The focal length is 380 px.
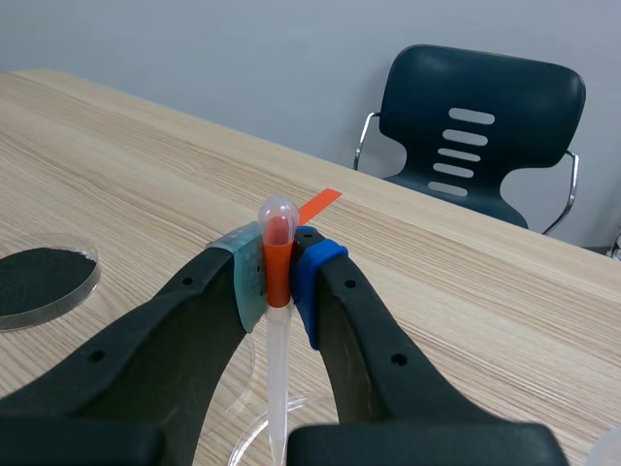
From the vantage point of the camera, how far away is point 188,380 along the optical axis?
79mm

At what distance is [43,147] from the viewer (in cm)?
44.3

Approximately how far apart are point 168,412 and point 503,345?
9.90 inches

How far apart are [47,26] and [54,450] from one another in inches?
44.24

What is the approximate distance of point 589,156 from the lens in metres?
1.15

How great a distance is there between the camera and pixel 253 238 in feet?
0.34

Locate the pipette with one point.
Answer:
(277, 369)

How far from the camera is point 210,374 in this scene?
88 mm

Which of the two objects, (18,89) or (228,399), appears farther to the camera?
(18,89)

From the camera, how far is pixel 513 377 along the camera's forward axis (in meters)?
0.24

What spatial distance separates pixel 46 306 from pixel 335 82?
2.868 feet

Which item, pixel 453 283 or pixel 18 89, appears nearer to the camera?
pixel 453 283

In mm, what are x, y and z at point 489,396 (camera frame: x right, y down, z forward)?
(105, 101, 228)

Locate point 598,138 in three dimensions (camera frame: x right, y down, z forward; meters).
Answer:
(0.836, -0.276, 1.111)

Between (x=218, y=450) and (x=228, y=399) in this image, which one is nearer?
(x=218, y=450)

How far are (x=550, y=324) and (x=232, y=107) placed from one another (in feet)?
2.99

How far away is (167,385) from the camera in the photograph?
0.07m

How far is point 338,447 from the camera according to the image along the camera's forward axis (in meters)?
0.04
